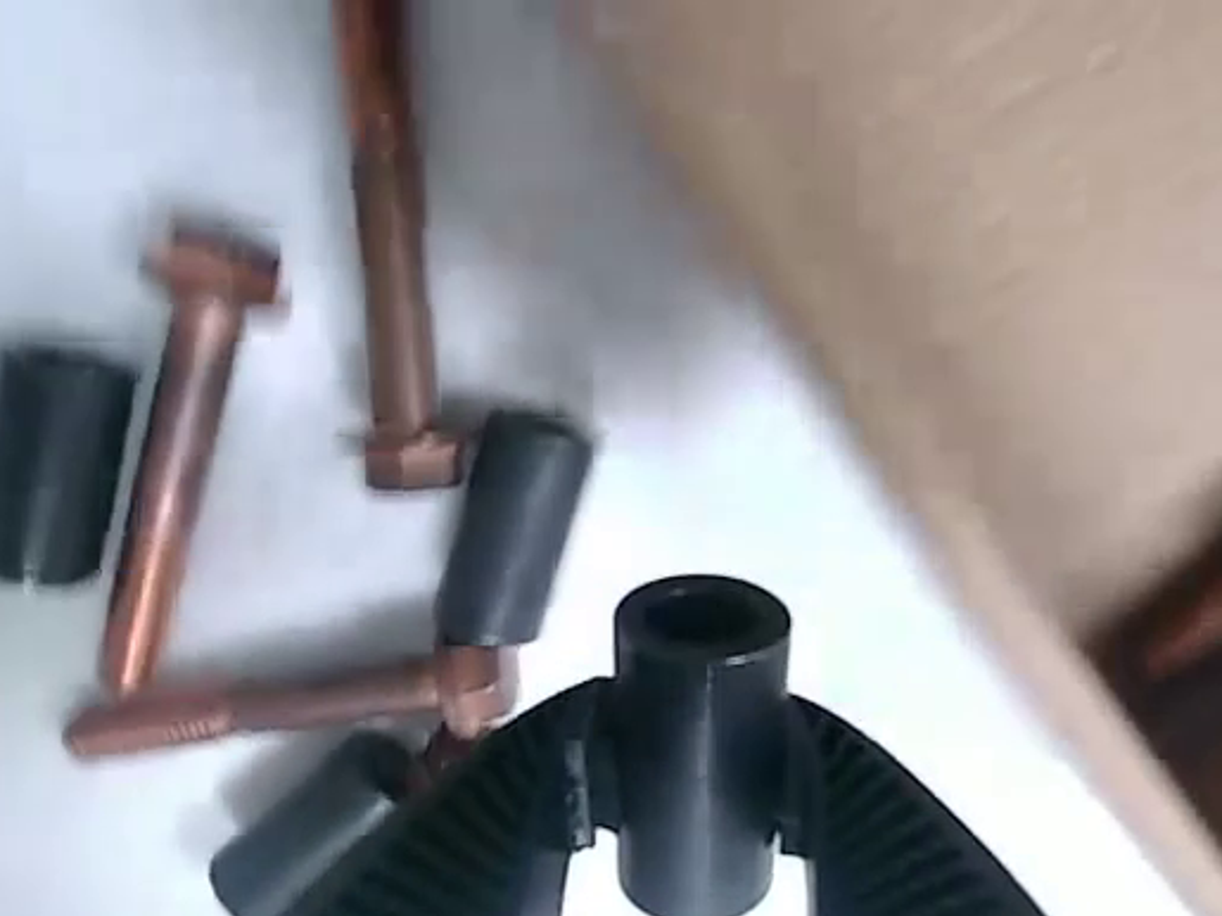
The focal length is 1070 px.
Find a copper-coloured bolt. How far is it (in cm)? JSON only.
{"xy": [461, 682], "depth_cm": 16.6}
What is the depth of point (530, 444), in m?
0.155
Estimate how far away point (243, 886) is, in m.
0.176
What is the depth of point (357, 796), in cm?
17.2
